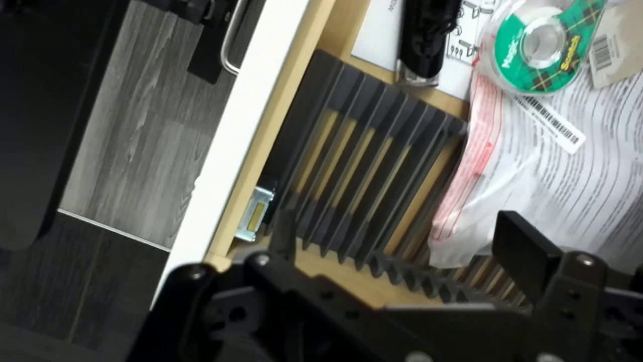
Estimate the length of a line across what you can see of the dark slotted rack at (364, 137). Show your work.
Actual size ≈ 14.8 cm
Opposite edges: (375, 276), (447, 113)
Apparent size = √((447 − 375)² + (276 − 113)²) = 178 px
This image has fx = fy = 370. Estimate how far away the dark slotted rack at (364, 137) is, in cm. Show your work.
Distance = focal length × actual size ÷ apparent size = 370 × 14.8 ÷ 178 = 30.8 cm
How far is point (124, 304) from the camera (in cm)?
118.1
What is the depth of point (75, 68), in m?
0.22
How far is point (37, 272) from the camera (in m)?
1.13
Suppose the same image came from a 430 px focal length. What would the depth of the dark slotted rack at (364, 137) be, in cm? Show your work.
Distance = focal length × actual size ÷ apparent size = 430 × 14.8 ÷ 178 = 35.8 cm
